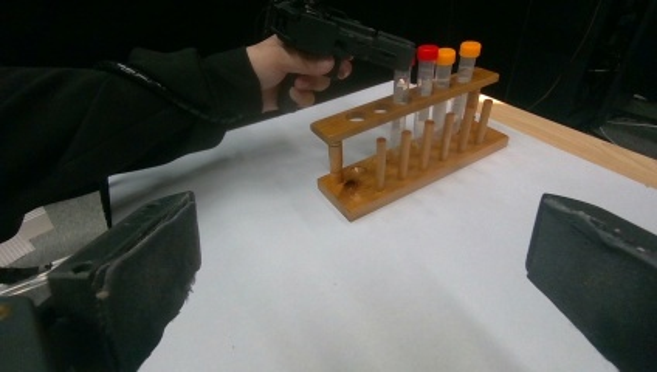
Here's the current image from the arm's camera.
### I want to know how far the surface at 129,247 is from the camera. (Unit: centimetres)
~6.3 cm

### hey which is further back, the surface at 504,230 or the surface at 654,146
The surface at 654,146

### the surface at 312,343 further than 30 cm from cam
Nope

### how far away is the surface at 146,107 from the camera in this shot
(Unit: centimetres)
~31.8 cm

